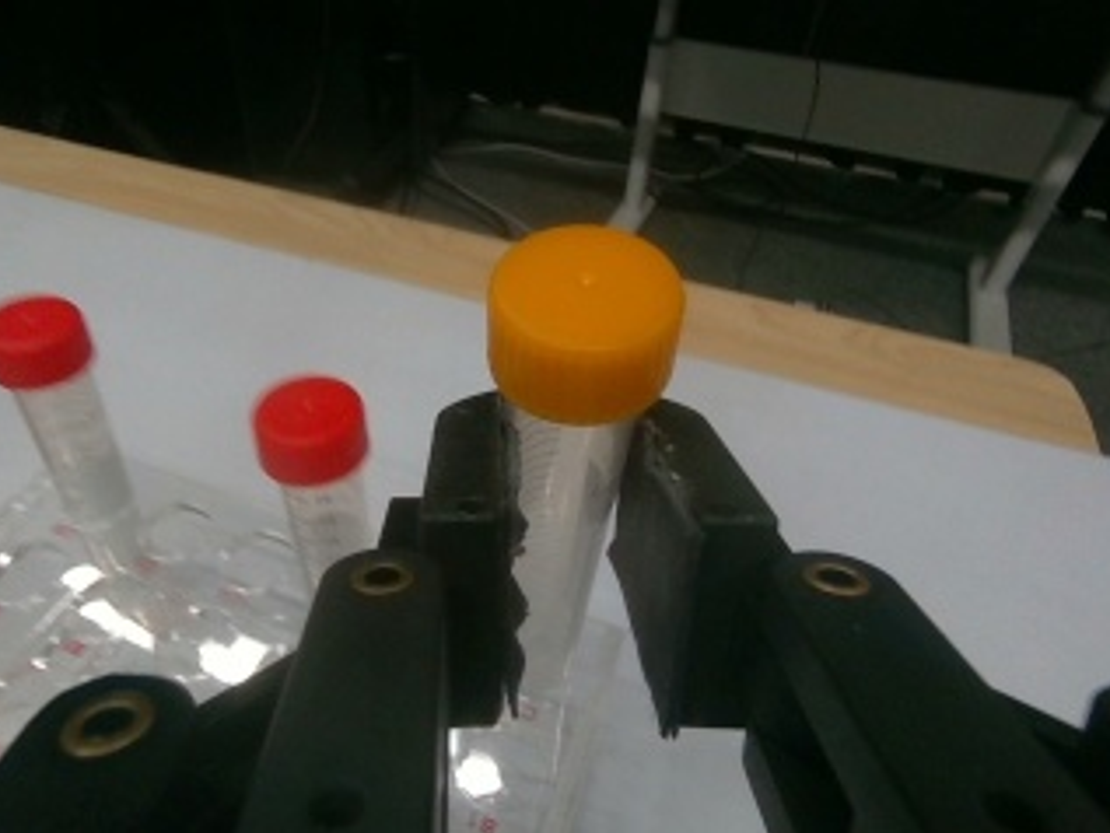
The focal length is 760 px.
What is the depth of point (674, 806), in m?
0.212
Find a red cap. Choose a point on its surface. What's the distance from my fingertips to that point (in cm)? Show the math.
Where the fingertips would meet: at (549, 463), depth ≈ 11.2 cm
Red cap: at (306, 411), depth ≈ 13.9 cm
Ahead = object depth - fingertip depth = 13.9 - 11.2 = 2.7 cm
Right of the fingertips ≈ -4.2 cm
Down from the fingertips ≈ -0.8 cm
Total distance = √(ahead² + right² + down²) = √(2.7² + (-4.2)² + (-0.8)²) = 5.1 cm
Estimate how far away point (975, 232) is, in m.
1.758
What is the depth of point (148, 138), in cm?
149.7
